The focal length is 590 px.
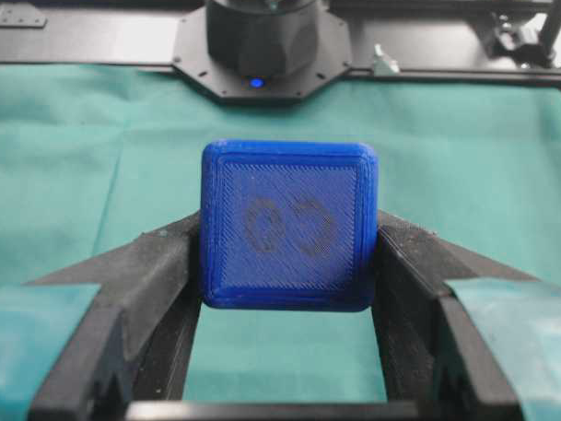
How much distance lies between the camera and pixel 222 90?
60.7 centimetres

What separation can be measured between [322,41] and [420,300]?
595 mm

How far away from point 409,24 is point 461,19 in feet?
0.234

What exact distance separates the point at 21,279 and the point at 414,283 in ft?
1.420

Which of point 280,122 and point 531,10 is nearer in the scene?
point 280,122

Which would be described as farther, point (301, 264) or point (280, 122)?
point (280, 122)

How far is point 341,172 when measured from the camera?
0.143m

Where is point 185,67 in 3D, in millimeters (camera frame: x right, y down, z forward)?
(-102, -154, 629)

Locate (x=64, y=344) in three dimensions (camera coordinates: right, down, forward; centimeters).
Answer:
(-3.3, 2.0, 8.8)

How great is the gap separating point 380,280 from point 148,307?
6.0 cm

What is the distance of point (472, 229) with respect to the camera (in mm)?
527

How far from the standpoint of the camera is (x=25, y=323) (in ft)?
0.293

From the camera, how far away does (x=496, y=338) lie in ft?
0.296

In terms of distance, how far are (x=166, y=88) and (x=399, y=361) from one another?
545 mm

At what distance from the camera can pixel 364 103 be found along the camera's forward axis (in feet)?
2.066

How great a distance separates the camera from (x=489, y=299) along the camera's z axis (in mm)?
97

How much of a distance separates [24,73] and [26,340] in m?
0.616

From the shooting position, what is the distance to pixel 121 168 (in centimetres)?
56.0

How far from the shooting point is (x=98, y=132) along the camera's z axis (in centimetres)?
59.0

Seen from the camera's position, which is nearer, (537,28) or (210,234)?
(210,234)

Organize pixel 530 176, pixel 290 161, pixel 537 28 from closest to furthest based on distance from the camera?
pixel 290 161 < pixel 530 176 < pixel 537 28

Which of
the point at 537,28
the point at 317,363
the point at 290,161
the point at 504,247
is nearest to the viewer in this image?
the point at 290,161

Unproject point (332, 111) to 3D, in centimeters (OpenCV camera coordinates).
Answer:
(5.5, -10.5, 62.0)
